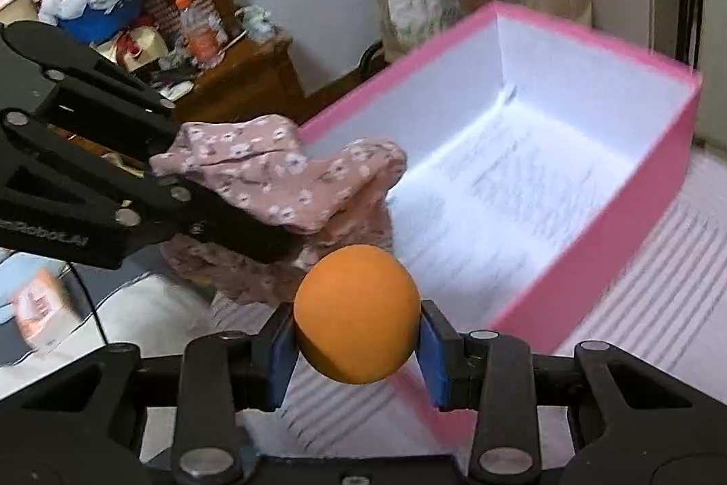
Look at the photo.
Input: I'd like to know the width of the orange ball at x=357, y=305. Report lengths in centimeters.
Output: 3.2
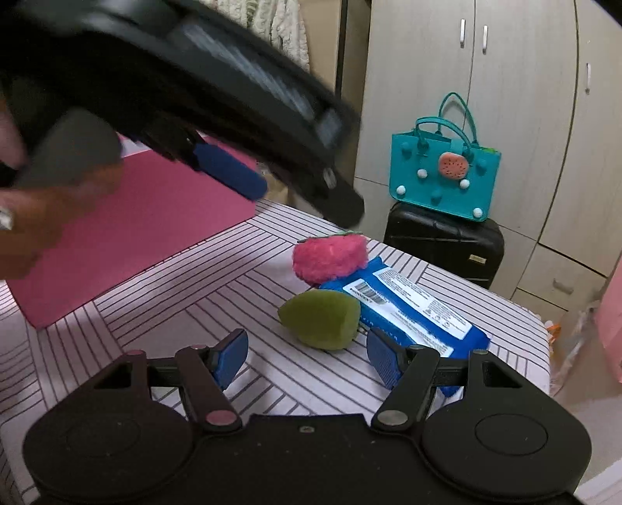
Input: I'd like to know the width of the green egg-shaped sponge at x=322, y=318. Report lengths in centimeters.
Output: 3.8
